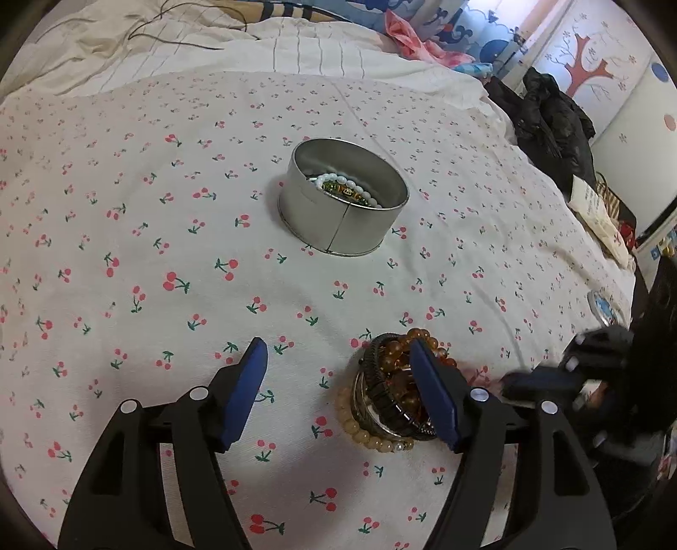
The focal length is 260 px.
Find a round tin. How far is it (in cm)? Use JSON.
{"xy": [337, 226], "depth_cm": 17.7}
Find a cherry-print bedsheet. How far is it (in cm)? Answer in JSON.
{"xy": [149, 253], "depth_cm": 14.5}
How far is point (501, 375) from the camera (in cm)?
18.1
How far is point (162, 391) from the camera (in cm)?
11.1
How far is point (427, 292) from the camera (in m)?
0.21
